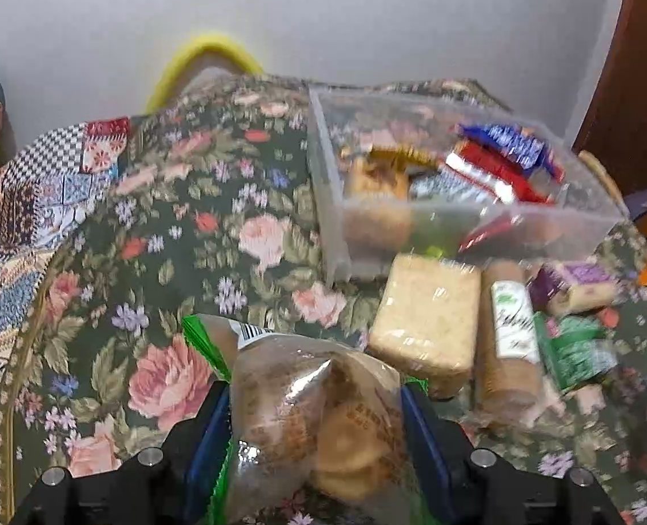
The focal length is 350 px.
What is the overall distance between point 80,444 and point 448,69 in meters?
1.759

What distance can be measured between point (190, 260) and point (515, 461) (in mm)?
242

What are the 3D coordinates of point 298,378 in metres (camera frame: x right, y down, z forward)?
(-0.007, 0.033, 0.098)

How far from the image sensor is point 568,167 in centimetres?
27.4

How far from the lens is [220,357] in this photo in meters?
0.107

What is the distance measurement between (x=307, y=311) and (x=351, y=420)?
12.9cm

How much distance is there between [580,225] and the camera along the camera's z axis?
0.714 ft

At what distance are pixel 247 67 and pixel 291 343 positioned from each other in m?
1.352

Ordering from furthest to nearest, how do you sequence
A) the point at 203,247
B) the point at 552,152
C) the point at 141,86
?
the point at 141,86
the point at 552,152
the point at 203,247

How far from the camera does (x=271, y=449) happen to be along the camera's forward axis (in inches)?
3.28

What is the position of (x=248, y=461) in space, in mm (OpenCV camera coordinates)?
(-20, 53, 82)

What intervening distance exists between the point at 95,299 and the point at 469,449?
0.259 m

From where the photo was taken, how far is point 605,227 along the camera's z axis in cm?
22.1

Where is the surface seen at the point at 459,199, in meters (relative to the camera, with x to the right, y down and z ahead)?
(0.103, -0.050, 0.251)

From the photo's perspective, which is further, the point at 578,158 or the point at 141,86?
the point at 141,86

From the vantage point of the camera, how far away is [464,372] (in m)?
0.157

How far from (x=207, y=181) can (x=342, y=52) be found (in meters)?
1.245

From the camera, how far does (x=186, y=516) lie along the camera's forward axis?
58 mm

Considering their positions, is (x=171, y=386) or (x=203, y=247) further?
(x=203, y=247)

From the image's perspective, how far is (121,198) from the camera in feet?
0.951

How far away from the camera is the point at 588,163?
0.411 metres

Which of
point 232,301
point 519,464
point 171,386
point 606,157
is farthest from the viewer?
point 606,157

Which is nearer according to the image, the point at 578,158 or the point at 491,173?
the point at 491,173
